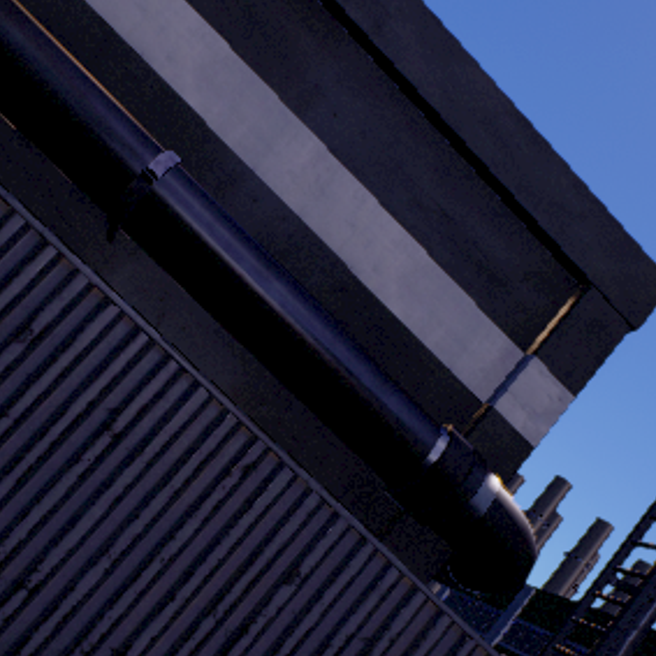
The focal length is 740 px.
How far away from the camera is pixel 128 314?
4979mm

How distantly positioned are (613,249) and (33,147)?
27.9 feet

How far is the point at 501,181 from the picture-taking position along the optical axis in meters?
11.5

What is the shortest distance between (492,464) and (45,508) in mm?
7670

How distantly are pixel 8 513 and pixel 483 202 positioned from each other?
8.83 m

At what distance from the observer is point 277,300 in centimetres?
877

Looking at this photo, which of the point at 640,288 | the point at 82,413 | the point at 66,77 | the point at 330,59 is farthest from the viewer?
the point at 640,288

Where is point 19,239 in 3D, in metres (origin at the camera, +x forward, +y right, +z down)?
(4.83, -2.06, -0.58)

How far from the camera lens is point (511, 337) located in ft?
38.0

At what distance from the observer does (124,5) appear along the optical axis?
1012 centimetres

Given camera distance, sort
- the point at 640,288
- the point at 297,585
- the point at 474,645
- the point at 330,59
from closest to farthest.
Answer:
the point at 297,585 < the point at 474,645 < the point at 330,59 < the point at 640,288

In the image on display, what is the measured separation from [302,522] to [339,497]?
5210 mm

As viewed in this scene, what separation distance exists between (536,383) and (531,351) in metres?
0.49

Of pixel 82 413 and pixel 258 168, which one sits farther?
pixel 258 168

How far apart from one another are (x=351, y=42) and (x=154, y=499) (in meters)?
8.28

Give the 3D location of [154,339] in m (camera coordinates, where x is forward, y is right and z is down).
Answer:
(5.02, -1.21, 0.09)

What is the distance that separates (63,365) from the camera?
4792mm

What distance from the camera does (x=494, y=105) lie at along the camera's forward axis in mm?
11596

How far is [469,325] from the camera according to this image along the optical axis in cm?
1135

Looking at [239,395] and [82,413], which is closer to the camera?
[82,413]

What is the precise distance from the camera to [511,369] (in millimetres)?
11505

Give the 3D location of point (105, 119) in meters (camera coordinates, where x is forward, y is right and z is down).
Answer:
(8.36, -2.52, -2.29)

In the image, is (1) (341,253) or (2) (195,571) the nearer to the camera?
(2) (195,571)
